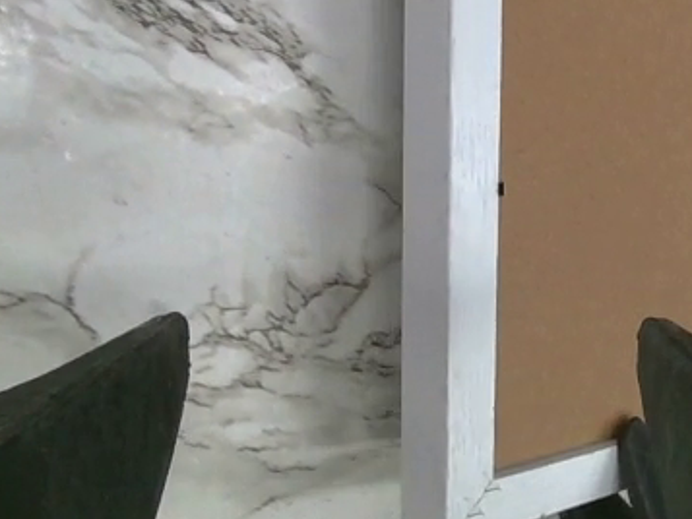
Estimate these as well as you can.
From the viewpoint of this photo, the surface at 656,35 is 252mm away.
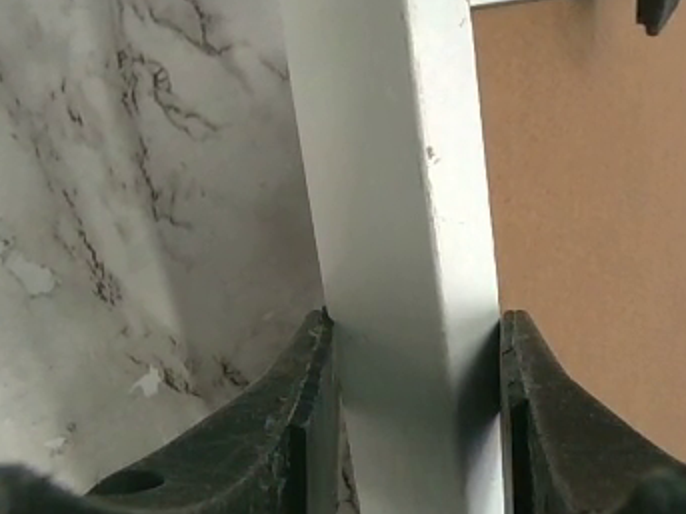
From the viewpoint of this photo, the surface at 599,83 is 177mm away.
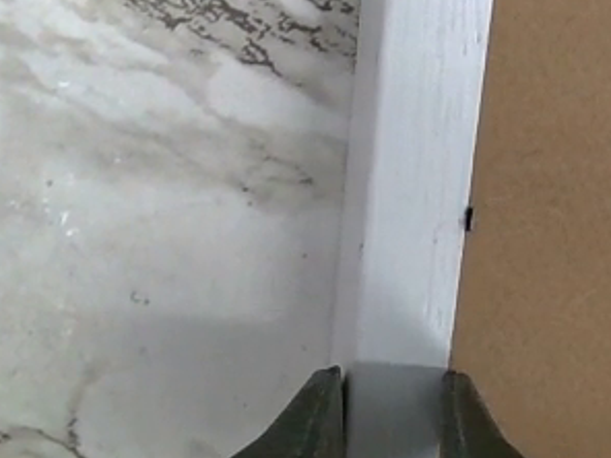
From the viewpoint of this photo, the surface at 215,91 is 155mm away.
